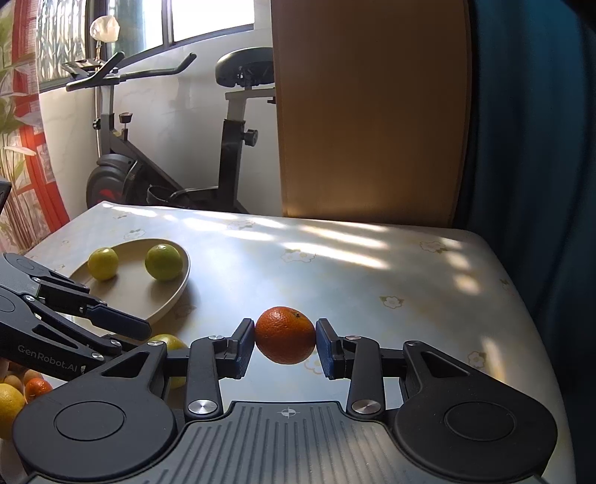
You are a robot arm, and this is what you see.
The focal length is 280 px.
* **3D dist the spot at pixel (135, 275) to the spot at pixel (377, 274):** 319mm
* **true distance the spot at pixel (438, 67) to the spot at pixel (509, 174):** 199mm
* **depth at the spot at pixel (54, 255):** 419mm
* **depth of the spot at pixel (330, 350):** 105mm
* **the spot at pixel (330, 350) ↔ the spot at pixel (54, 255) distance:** 581mm
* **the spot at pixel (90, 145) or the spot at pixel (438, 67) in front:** The spot at pixel (438, 67)
